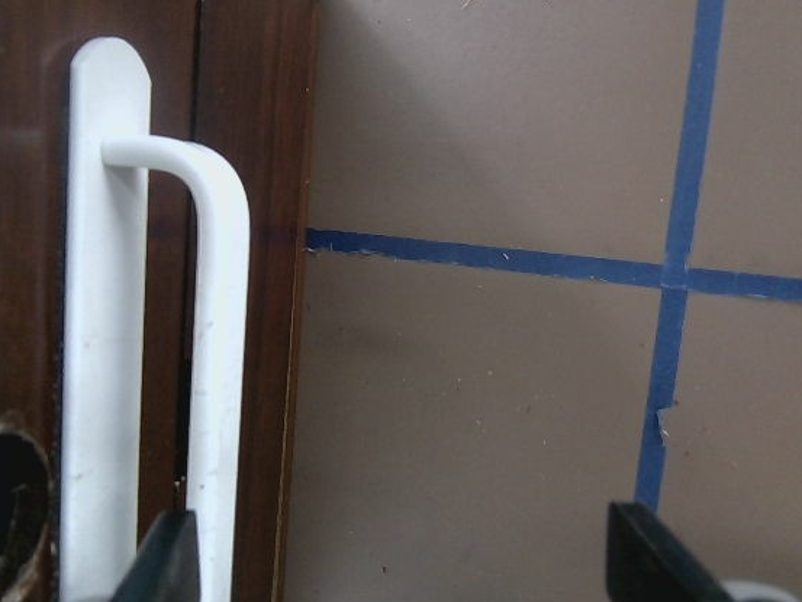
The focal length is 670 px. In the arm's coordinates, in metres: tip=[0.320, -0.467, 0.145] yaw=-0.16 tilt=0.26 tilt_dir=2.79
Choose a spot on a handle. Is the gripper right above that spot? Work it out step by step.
Handle: at (115, 151)
Spot straight below the gripper: (459, 389)
Error right in the picture ≈ -0.058 m
Error up in the picture ≈ 0.088 m
Picture right, in the arm's axes = (cos(yaw), sin(yaw)) = (cos(-0.16), sin(-0.16)) = (0.987, -0.159)
Picture up, in the arm's axes = (-sin(yaw), cos(yaw)) = (0.159, 0.987)
Move = error right × picture right + error up × picture up = -0.058 × (0.987, -0.159) + 0.088 × (0.159, 0.987) = (-0.043, 0.096) m
Goal = tip + move = (0.320, -0.467) + (-0.043, 0.096) = (0.277, -0.371) m
Distance to move = √((-0.043)² + 0.096²) = 0.105 m
Lined up (within 0.02 m)? 0.105 ≥ 0.02, so no
